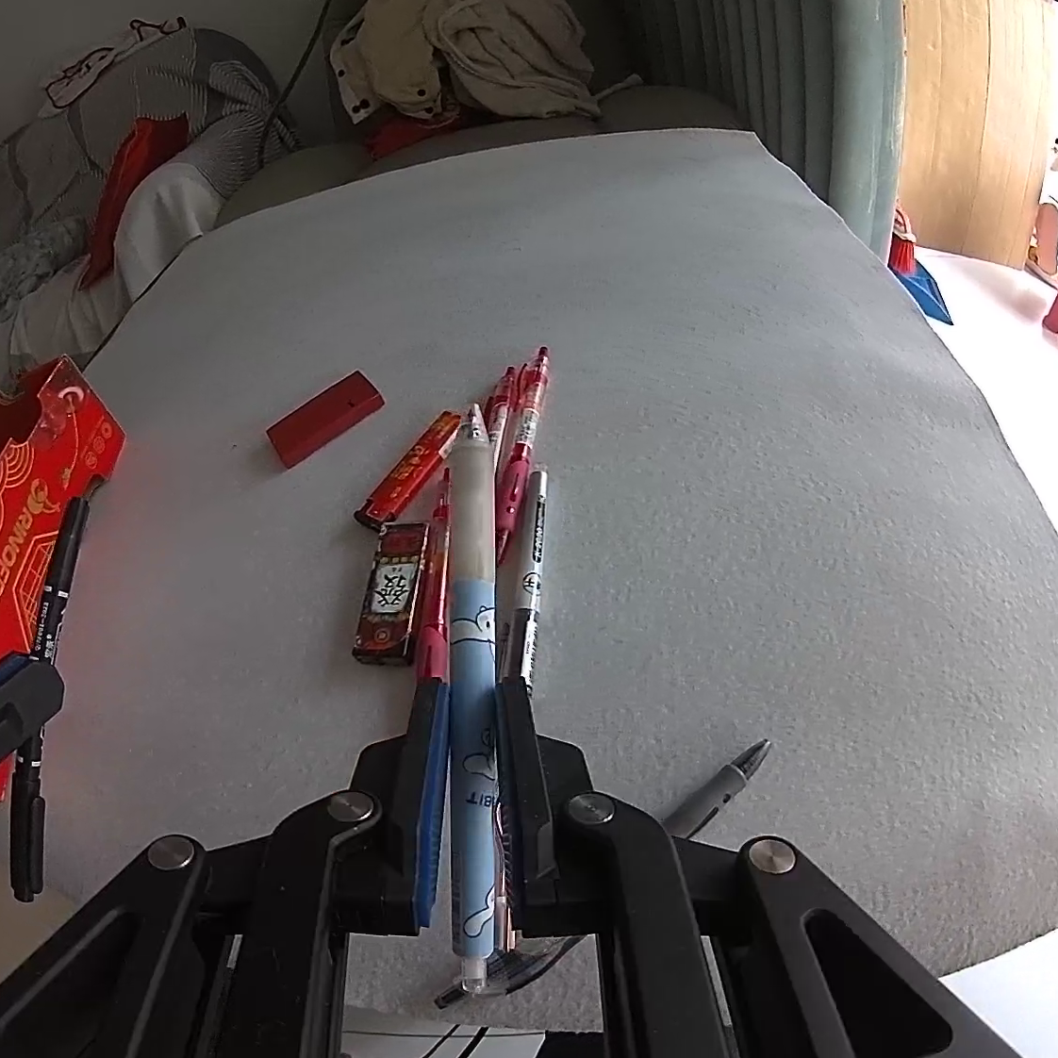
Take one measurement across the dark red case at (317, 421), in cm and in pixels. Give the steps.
Real span: about 7.0 cm
Opposite edges: (275, 450), (373, 385)
Span in the image = sqrt((373 - 275)^2 + (450 - 385)^2) = 118 px
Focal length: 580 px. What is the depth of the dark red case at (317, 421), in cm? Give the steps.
Depth = focal length * real span / span in the image = 580 * 7.0 / 118 = 34.4 cm
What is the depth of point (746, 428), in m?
0.265
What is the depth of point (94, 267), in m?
0.997
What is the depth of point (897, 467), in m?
0.231
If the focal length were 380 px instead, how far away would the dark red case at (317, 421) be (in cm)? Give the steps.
Depth = focal length * real span / span in the image = 380 * 7.0 / 118 = 22.5 cm
